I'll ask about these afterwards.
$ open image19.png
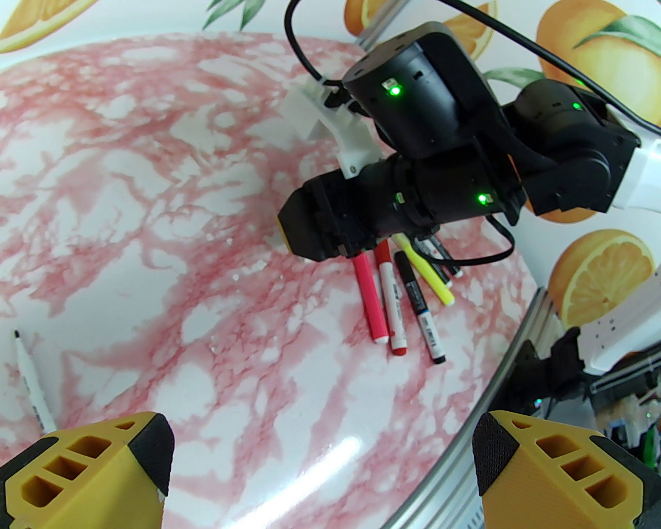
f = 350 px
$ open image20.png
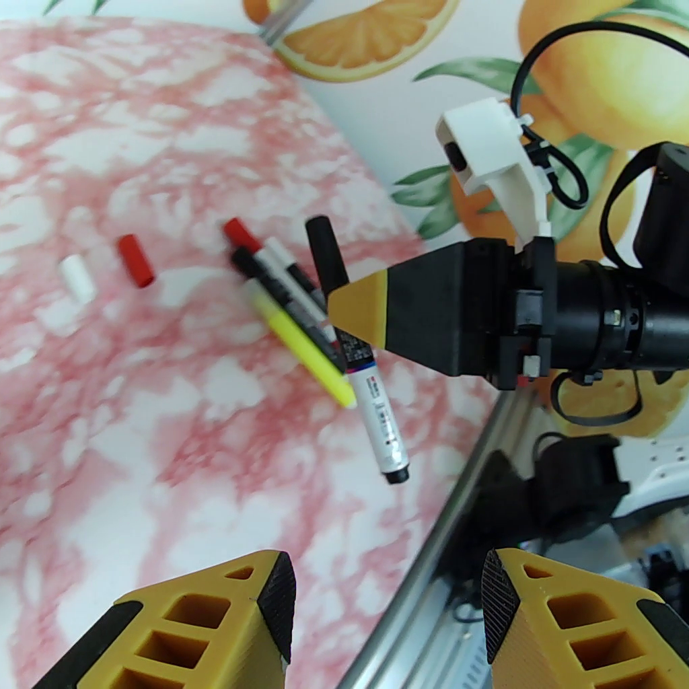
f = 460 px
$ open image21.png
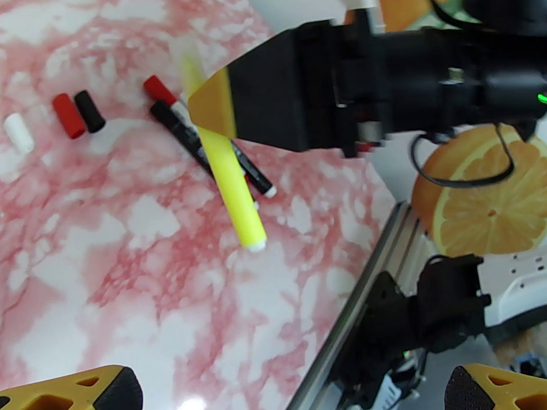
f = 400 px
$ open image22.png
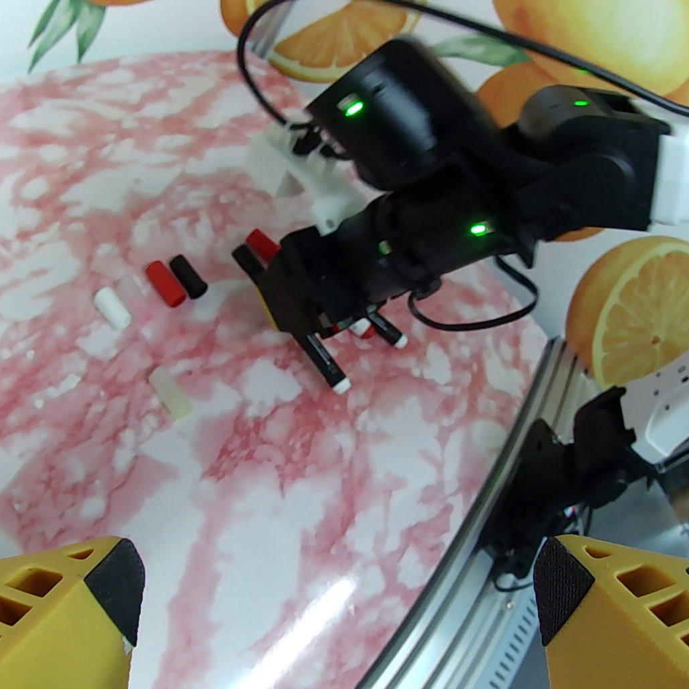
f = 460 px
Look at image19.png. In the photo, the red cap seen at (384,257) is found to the right of the gripper.
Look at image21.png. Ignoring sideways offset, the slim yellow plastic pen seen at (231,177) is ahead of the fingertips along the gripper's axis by one hundred forty-three millimetres.
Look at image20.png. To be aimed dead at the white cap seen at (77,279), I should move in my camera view up.
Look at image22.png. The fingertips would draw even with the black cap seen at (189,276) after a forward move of two hundred seventy-three millimetres.
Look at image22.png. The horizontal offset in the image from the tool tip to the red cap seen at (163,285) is one hundred fifteen millimetres to the left.
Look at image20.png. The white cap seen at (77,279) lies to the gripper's left.
